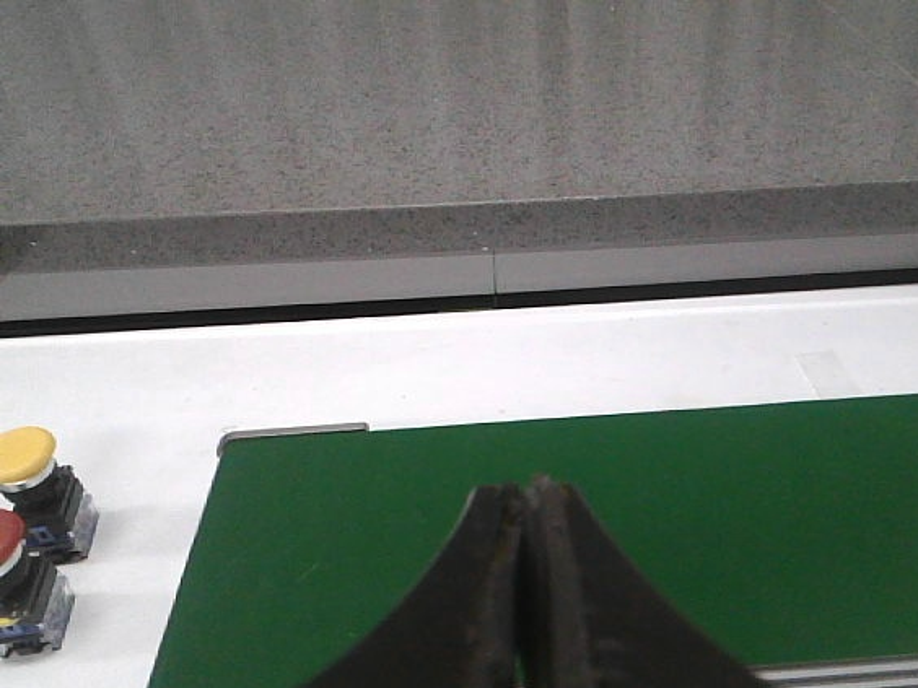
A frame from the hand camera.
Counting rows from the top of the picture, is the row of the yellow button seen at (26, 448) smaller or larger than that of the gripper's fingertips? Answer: Smaller.
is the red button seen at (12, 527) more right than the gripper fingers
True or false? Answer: False.
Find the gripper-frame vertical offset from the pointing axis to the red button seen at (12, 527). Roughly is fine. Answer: Down: 14 cm.
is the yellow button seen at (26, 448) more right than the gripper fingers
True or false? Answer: False.
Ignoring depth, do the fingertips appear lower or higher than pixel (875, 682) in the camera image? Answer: Higher.
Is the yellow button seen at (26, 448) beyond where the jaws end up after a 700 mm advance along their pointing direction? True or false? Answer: False.
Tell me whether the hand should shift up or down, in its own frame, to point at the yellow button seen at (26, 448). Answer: Down.
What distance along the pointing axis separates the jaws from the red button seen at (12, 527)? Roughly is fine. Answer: Approx. 23 cm.
